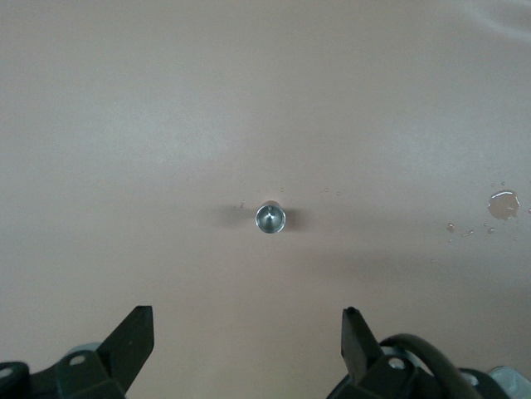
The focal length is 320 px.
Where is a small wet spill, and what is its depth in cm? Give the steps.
Location: (504, 204)
Opposite edges: (504, 190), (504, 219)
Apparent span = 219 - 190 = 29 px
Physical span ≈ 5.8 cm
Depth = focal length · physical span / apparent span = 320 · 5.8 / 29 = 64.0 cm
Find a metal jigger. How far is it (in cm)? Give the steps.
Location: (270, 218)
Opposite edges: (260, 207), (281, 228)
Apparent span = √((281 - 260)² + (228 - 207)²) = 30 px
Physical span ≈ 5.5 cm
Depth = focal length · physical span / apparent span = 320 · 5.5 / 30 = 58.7 cm
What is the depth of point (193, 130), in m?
0.622
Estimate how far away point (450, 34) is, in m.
0.600
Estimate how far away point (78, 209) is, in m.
0.639
